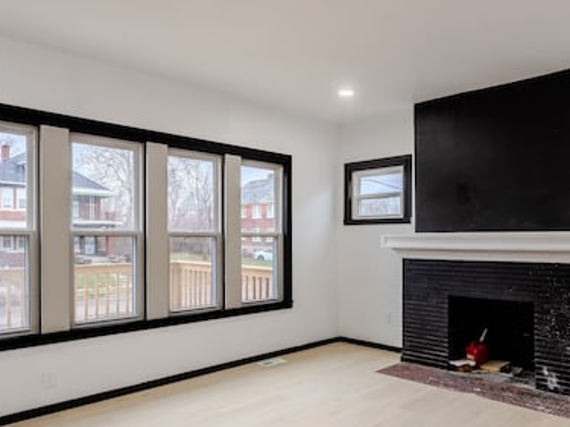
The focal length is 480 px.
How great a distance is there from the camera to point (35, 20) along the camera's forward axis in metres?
3.34

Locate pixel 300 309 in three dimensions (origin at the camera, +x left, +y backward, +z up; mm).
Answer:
(-186, -5431, -1104)

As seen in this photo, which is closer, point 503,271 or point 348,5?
point 348,5

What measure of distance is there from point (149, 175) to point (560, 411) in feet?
12.3

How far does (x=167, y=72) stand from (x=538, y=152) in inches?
128

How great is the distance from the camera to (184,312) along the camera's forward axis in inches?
177

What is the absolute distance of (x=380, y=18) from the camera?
123 inches

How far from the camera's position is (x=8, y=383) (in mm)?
3441

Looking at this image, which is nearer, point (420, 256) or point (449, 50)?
point (449, 50)

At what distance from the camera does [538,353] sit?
3.79m

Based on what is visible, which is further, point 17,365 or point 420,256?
point 420,256

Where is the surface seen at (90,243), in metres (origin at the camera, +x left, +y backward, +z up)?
(1.54, -3.99, -0.26)

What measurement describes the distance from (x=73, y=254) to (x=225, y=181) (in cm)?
154

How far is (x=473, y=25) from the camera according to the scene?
10.4ft

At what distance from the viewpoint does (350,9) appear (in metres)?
3.02

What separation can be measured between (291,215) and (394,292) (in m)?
1.45

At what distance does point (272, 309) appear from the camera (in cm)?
513

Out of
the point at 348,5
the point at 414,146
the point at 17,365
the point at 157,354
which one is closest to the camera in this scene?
the point at 348,5

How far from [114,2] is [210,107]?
5.62ft

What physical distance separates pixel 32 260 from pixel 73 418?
118 cm

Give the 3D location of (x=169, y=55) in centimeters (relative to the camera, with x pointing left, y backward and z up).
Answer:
(87, -389, 120)

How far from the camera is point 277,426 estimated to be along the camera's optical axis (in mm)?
3224

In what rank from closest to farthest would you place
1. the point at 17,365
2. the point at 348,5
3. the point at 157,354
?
the point at 348,5, the point at 17,365, the point at 157,354
